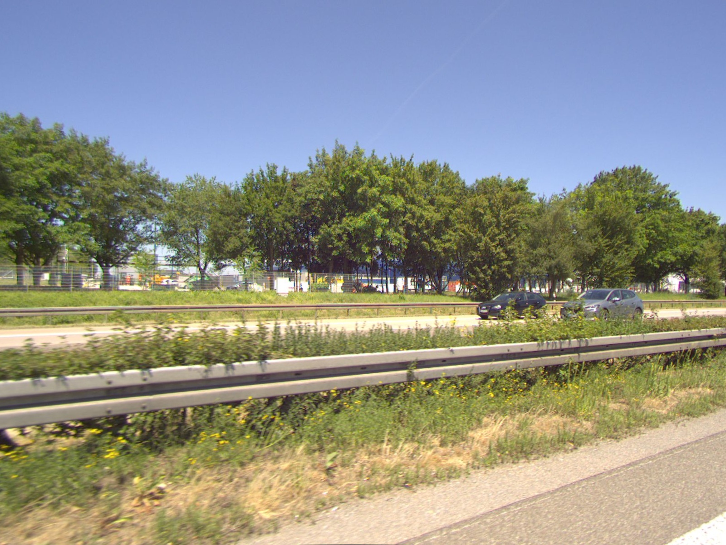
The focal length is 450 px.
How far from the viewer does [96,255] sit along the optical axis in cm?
4802

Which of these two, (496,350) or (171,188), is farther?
(171,188)

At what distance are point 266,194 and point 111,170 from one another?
1563 cm

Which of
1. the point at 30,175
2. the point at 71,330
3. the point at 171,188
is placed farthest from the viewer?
the point at 171,188

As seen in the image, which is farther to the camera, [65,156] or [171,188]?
[171,188]

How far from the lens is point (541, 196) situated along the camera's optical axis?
41608 millimetres

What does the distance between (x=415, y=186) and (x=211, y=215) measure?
2010cm

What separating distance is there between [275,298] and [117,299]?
8.78 m

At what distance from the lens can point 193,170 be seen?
51.5 metres

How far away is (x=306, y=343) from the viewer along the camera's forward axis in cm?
411

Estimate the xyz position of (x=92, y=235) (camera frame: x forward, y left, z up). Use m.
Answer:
(46.54, 28.48, 3.77)

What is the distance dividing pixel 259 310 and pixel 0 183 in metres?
25.0

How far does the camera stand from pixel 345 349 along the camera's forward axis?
13.6 ft

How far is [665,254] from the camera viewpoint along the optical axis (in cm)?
6347

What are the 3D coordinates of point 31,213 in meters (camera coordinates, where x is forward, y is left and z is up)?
(36.35, 27.31, 4.69)

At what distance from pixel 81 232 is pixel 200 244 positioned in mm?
12675

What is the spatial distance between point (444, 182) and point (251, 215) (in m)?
20.0

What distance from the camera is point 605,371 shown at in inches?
240

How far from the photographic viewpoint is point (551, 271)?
130 ft

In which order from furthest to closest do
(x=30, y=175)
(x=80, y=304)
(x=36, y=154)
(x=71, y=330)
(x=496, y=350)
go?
(x=36, y=154), (x=30, y=175), (x=80, y=304), (x=71, y=330), (x=496, y=350)

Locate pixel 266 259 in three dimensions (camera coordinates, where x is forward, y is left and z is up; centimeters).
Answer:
(5127, 1113, 144)

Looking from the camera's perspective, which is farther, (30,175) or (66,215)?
(66,215)

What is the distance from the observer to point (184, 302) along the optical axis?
20.5 meters
